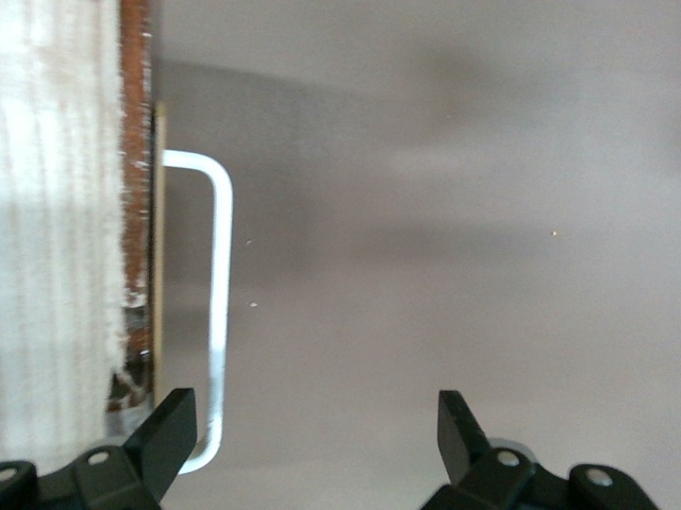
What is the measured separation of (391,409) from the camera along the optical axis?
425 mm

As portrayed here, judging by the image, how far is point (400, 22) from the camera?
346mm

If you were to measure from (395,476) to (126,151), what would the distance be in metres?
0.419

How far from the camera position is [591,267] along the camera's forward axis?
459 mm

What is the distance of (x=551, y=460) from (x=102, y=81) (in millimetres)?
589

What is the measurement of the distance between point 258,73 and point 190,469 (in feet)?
1.117

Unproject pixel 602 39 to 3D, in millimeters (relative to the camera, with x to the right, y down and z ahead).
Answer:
(255, -217, 402)

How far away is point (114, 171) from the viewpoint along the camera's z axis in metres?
0.197

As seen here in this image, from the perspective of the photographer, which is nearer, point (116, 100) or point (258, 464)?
point (116, 100)

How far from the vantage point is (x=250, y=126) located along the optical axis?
1.087 ft

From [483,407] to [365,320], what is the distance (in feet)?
0.603

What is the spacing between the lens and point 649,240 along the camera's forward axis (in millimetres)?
474

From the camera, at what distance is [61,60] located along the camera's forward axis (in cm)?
19.0

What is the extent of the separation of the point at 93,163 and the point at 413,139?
259mm

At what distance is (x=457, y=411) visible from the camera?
0.133 metres

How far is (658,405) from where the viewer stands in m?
0.538

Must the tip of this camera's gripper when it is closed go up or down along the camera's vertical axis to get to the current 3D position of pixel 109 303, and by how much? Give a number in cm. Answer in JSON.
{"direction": "up", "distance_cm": 4.1}

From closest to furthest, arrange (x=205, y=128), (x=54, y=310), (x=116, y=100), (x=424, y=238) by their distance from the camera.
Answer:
(x=116, y=100) < (x=54, y=310) < (x=205, y=128) < (x=424, y=238)

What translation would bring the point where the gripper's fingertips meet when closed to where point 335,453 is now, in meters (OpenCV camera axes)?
(0.002, 0.135, 0.254)

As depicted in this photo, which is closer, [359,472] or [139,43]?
[139,43]

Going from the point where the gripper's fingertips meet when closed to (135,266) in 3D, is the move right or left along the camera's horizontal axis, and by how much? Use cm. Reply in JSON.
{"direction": "left", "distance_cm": 7.7}

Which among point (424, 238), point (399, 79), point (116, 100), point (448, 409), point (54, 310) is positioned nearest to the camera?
point (448, 409)

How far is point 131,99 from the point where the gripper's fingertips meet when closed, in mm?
149

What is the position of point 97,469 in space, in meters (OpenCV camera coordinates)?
(-0.062, 0.053, 0.103)

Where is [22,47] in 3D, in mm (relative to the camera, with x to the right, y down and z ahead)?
(-147, -98, 188)

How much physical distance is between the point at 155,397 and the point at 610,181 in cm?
47.5

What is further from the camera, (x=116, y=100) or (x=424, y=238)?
(x=424, y=238)
